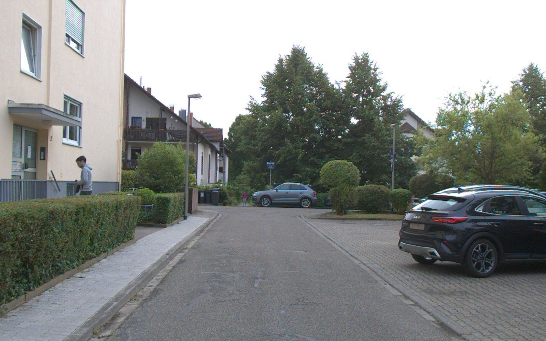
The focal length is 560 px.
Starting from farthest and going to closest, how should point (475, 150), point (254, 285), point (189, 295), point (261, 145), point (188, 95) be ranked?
point (261, 145) > point (475, 150) > point (188, 95) > point (254, 285) > point (189, 295)

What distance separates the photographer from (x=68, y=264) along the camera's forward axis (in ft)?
26.1

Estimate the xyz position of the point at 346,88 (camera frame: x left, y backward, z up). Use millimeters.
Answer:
(-5455, -41236, 5759)

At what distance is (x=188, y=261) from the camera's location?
10.7m

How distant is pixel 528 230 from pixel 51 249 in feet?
26.4

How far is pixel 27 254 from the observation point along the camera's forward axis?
20.4 ft

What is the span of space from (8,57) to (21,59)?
868 millimetres

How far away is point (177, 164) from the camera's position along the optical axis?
21288mm

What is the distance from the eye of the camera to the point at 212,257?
11015 mm

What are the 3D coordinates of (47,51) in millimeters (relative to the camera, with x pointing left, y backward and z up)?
(6079, -14926, 3073)

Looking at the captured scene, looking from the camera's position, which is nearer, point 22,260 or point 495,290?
point 22,260

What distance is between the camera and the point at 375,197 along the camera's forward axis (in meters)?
28.6

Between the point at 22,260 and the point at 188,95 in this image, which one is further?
the point at 188,95

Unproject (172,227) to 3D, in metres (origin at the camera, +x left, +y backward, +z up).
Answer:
(3.11, -17.03, -1.68)

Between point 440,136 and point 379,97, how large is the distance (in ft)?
40.1

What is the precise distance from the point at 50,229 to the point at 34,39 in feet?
31.0

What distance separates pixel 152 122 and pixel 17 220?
53424 mm

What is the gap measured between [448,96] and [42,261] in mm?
25655

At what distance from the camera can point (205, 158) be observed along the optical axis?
2454 inches

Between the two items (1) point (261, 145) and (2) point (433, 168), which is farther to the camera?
(1) point (261, 145)

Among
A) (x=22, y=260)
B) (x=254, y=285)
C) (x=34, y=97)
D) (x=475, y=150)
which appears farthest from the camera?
(x=475, y=150)

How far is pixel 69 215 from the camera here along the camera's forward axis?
744cm

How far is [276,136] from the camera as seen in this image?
39557mm
